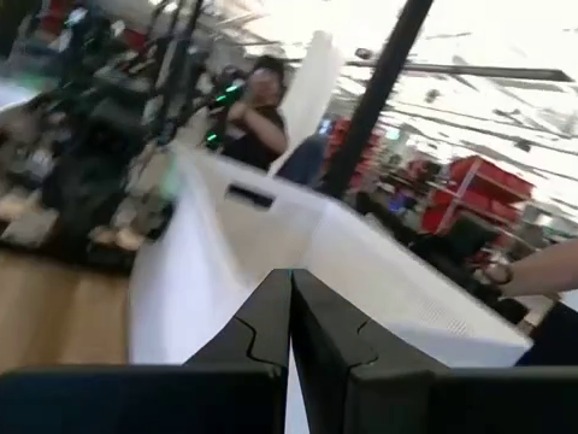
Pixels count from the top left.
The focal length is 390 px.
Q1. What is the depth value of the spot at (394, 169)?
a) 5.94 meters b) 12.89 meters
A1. a)

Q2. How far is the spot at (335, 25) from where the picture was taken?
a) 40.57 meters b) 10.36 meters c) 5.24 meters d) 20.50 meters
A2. c)

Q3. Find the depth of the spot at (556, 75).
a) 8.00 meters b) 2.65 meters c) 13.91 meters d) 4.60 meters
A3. d)

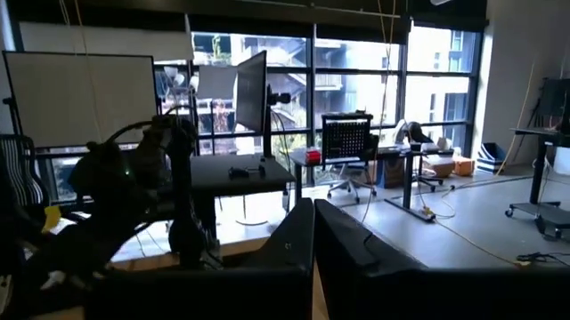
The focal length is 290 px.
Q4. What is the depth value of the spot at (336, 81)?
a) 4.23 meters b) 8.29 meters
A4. a)

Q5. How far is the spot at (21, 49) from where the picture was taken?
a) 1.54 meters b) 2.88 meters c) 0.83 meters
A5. b)

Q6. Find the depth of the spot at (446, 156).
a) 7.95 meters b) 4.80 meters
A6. b)

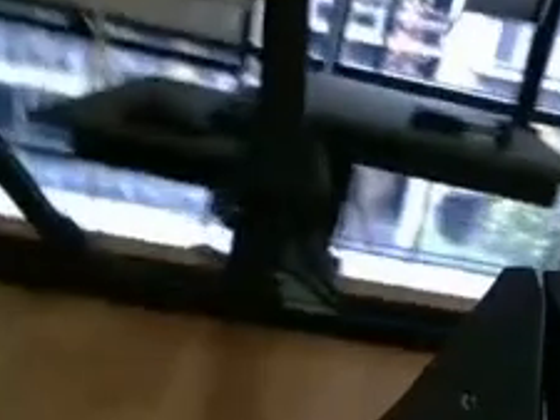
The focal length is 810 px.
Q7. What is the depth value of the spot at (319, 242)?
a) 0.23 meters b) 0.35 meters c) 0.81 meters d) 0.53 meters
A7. c)

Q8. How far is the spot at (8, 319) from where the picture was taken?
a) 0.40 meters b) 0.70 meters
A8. b)

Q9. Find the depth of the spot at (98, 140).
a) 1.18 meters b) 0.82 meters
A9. a)

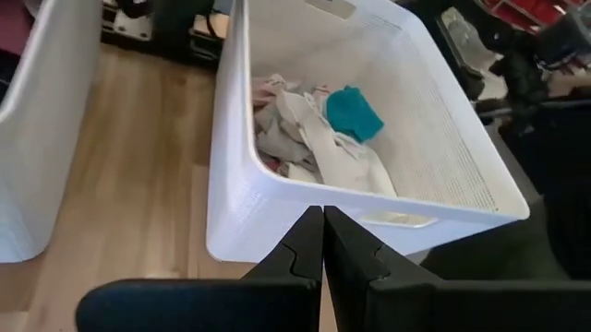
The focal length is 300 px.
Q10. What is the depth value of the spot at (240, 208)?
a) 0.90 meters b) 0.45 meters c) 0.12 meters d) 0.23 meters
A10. d)

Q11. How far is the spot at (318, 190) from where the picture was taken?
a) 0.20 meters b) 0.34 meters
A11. a)

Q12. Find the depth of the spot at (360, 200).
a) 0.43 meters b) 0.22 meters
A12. b)

